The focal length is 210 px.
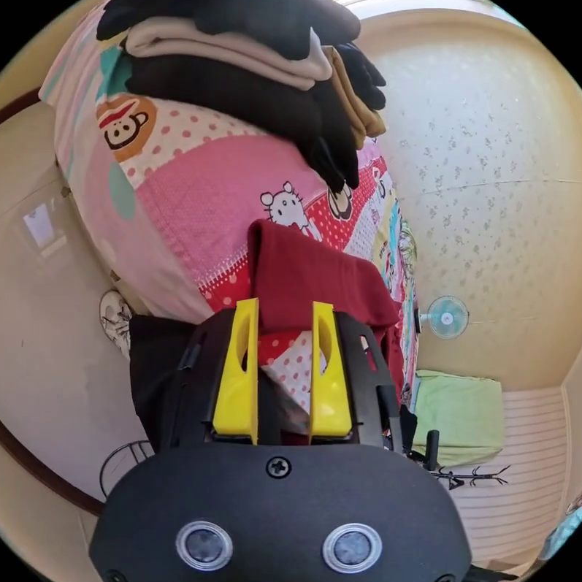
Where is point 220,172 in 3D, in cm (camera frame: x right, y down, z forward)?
(-7.3, -12.5, 19.0)

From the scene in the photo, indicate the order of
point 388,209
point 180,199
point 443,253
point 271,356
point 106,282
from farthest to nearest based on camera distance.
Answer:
point 443,253
point 388,209
point 106,282
point 271,356
point 180,199

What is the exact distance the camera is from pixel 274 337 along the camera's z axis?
23.7 centimetres

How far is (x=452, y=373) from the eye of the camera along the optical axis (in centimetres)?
206.9

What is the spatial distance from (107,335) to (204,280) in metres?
0.59

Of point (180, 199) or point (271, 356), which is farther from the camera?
point (271, 356)

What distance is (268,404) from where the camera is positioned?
0.758ft

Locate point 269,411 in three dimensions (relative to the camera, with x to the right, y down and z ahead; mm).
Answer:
(-27, 149, 228)

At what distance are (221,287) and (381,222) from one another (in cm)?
80.2

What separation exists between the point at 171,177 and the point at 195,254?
80mm

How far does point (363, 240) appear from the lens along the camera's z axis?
1.766ft

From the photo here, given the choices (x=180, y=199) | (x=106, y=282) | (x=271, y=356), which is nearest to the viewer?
(x=180, y=199)

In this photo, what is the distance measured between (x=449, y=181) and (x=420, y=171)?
25.1 cm

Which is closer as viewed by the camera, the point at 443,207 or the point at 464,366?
the point at 443,207

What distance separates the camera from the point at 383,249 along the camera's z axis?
2.560 feet

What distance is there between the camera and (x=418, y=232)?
61.97 inches

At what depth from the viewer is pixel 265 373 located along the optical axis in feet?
0.80

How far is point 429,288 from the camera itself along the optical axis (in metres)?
1.76

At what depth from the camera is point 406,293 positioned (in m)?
1.30

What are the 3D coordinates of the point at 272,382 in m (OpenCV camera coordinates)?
(-0.024, 0.117, 0.249)

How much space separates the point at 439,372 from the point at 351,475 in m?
2.98

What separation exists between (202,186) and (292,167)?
172 millimetres
